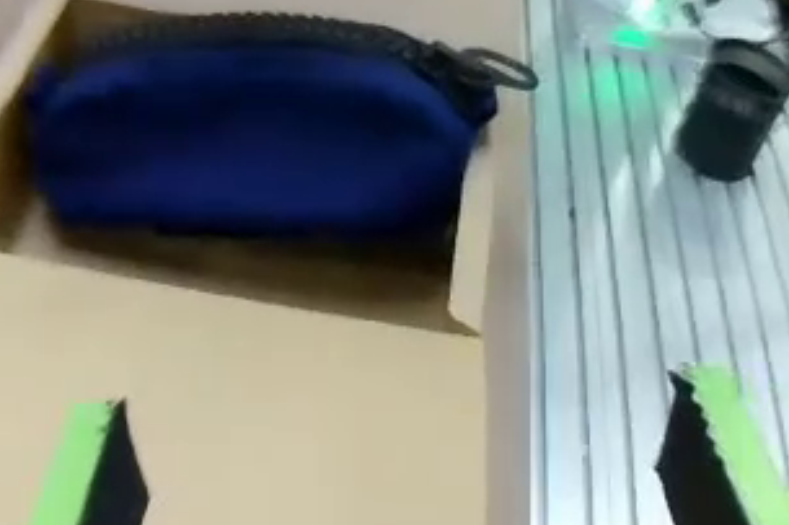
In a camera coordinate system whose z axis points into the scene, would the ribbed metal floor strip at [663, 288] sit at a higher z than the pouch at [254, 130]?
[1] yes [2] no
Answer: 1
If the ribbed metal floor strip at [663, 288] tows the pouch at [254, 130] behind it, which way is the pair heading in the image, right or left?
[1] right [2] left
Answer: 1
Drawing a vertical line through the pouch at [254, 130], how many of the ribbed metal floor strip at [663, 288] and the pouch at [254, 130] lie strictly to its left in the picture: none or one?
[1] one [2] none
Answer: 2
